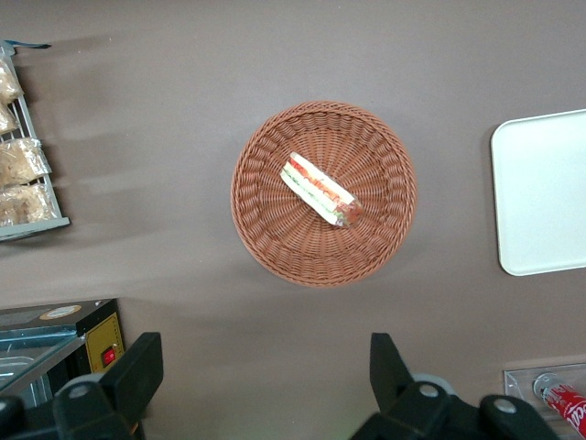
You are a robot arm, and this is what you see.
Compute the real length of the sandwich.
146 millimeters.
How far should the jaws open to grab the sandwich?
50 millimeters.
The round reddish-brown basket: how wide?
288 millimeters.
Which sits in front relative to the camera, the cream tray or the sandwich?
The sandwich.
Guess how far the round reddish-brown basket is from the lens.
608 millimeters.
